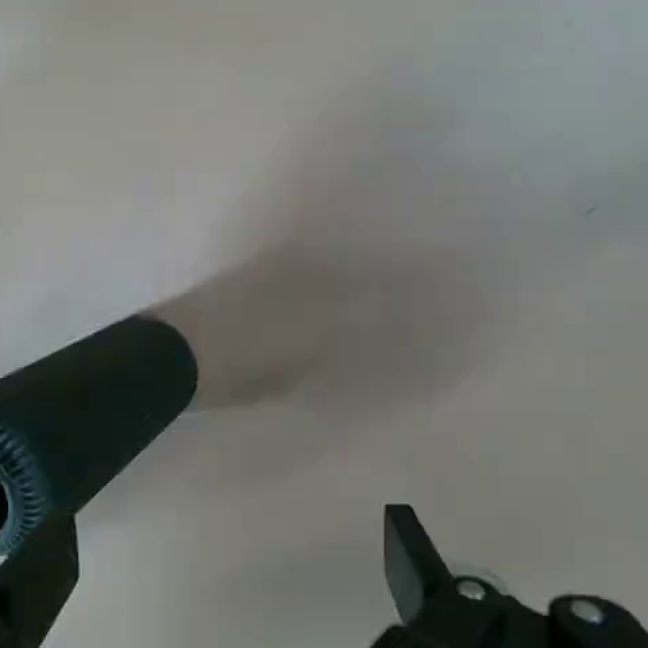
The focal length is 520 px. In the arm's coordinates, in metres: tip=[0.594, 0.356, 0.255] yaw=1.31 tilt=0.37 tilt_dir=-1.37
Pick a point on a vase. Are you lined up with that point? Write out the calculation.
Vase: at (85, 407)
Going straight down, the gripper lands at: (360, 317)
Error right in the image ≈ -0.135 m
Error up in the image ≈ -0.032 m
Image right, in the arm's axes = (cos(yaw), sin(yaw)) = (cos(1.31), sin(1.31)) = (0.258, 0.966)
Image up, in the arm's axes = (-sin(yaw), cos(yaw)) = (-0.966, 0.258)
Move = error right × image right + error up × image up = -0.135 × (0.258, 0.966) + (-0.032) × (-0.966, 0.258) = (-0.004, -0.139) m
Goal = tip + move = (0.594, 0.356) + (-0.004, -0.139) = (0.590, 0.217) m
Distance to move = √((-0.004)² + (-0.139)²) = 0.139 m
Lined up (within 0.02 m)? 0.139 ≥ 0.02, so no
